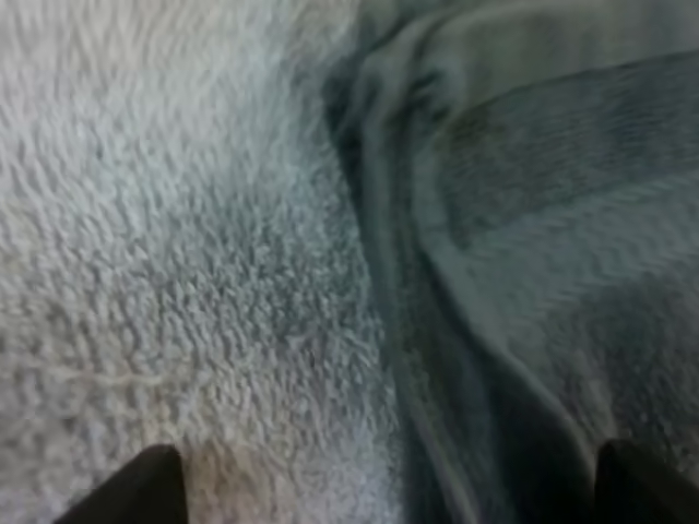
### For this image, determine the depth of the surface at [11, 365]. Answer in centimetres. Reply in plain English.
The surface at [11, 365] appears at a camera distance of 11.8 centimeters.

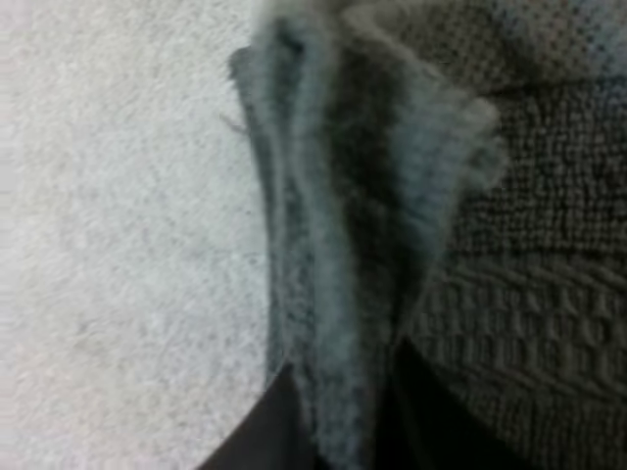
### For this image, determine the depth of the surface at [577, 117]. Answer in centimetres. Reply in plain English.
The surface at [577, 117] appears at a camera distance of 12.0 centimeters.

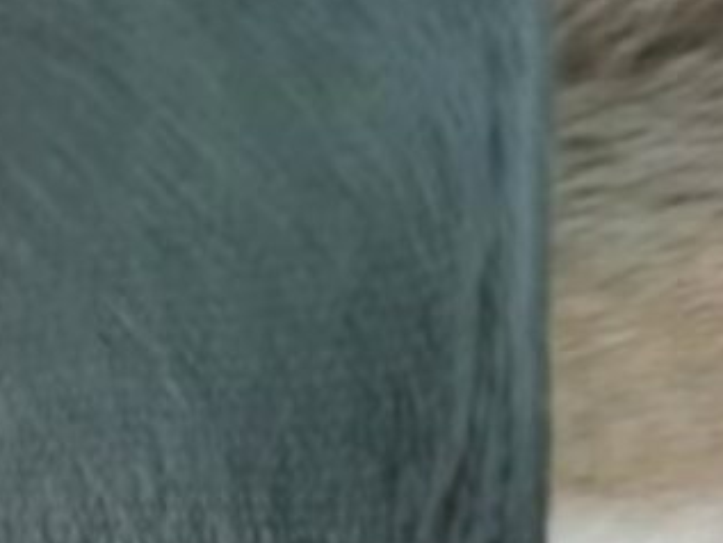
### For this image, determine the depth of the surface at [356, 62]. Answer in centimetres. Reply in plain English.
The surface at [356, 62] appears at a camera distance of 14.5 centimeters.

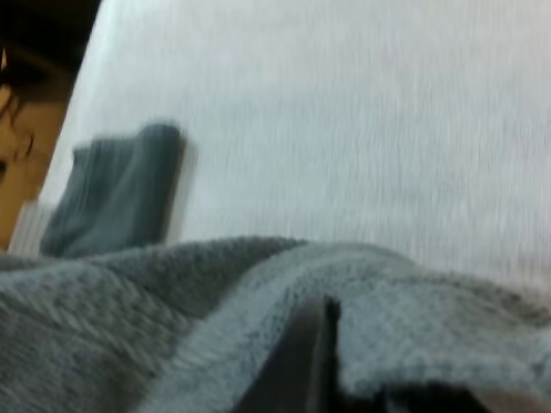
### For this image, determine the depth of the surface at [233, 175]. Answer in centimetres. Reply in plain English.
The surface at [233, 175] appears at a camera distance of 58.9 centimeters.

